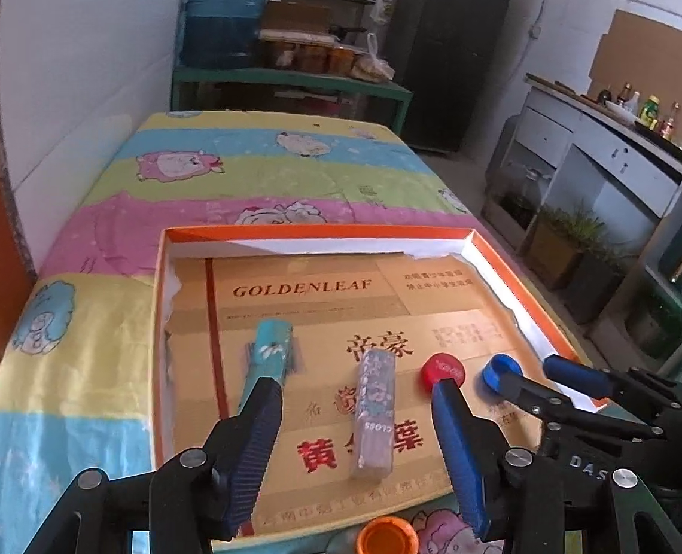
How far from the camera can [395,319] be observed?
27.9 cm

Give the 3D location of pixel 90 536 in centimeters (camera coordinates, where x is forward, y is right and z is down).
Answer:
(4.7, -5.1, 5.1)

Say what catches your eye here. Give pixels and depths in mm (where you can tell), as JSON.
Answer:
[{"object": "tray", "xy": [319, 234], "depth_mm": 314}, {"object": "clear patterned tube", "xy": [374, 419]}]

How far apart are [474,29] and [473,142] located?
82.9 cm

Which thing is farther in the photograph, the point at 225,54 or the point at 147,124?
the point at 225,54

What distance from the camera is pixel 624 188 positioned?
1200mm

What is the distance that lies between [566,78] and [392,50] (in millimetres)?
1064

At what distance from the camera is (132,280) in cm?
26.0

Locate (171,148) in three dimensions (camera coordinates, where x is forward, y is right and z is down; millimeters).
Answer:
(469, -245, -186)

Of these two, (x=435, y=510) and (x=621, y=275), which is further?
(x=621, y=275)

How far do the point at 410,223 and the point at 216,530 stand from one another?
39.0 centimetres

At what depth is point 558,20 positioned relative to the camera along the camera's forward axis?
151.9 cm

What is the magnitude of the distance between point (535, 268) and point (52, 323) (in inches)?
61.60

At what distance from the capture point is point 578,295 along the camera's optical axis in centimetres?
119.5

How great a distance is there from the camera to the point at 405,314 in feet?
0.939

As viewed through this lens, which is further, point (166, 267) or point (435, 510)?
point (166, 267)

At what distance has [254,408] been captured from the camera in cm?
10.0

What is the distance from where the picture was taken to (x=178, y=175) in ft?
1.335
